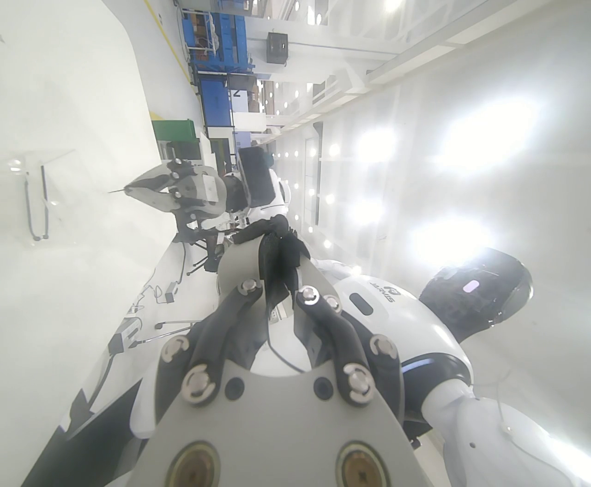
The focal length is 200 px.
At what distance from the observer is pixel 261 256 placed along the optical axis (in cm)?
11.3

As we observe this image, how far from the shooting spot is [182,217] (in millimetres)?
277

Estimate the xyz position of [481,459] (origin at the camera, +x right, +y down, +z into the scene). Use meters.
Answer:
(0.250, 0.276, 0.261)

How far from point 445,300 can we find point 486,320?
0.086 meters

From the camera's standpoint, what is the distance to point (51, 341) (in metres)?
0.250

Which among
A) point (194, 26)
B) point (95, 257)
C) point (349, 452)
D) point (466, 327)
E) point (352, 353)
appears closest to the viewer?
point (349, 452)

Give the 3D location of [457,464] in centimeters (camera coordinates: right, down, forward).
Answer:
(23.9, 30.6, 28.3)

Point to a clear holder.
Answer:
(37, 206)

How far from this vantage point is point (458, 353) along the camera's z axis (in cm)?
38.1

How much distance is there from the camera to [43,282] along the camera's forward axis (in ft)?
0.818

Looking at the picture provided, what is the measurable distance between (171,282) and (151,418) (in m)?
2.506

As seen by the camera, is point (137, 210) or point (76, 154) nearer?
point (76, 154)

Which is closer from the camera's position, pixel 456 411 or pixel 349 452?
pixel 349 452

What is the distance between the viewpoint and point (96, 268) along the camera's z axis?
1.125 feet

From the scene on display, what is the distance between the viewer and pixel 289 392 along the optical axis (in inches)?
2.33

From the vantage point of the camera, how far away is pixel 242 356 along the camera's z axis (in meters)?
0.082

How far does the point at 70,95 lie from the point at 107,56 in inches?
8.24

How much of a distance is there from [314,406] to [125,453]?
73.9 cm
